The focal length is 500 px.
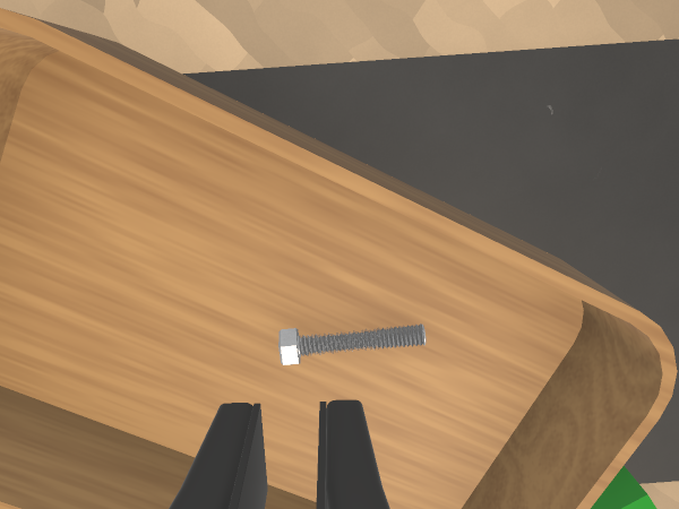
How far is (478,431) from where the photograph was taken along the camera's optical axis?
0.821 feet

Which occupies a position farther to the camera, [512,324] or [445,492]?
[445,492]

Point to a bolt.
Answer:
(347, 339)

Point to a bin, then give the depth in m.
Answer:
(237, 248), 0.218 m

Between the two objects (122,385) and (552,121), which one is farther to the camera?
(122,385)

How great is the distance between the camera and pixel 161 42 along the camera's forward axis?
196mm

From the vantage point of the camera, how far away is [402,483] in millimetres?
258

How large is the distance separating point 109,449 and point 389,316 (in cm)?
14.4

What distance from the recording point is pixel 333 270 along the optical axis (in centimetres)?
22.2

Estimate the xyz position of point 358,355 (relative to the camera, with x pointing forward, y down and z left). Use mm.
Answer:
(235, 48, -9)

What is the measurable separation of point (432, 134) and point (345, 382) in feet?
0.401

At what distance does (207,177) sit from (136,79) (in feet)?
0.220

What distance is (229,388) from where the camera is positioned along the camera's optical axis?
238 millimetres

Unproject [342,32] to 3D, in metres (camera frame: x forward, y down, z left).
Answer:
(0.197, -0.089, -0.001)

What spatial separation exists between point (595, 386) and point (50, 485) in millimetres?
230

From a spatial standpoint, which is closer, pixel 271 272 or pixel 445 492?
pixel 271 272

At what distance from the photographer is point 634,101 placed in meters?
0.208

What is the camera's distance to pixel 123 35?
195 millimetres

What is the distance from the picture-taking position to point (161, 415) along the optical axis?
24.1cm

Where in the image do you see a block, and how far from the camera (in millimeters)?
[625, 502], 236 millimeters
